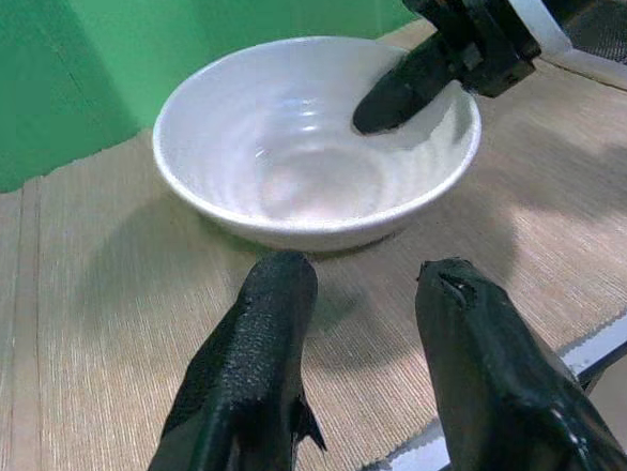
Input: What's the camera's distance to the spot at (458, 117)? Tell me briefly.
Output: Around 22.1 cm.
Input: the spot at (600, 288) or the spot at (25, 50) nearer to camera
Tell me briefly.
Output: Closer: the spot at (600, 288)
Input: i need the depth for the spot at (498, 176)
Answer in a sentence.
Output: The depth is 25.9 cm.
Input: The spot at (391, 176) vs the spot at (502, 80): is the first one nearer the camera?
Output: no
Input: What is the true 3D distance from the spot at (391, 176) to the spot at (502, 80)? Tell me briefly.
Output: 8.0 cm
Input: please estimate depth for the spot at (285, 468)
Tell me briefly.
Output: Roughly 7.0 cm.
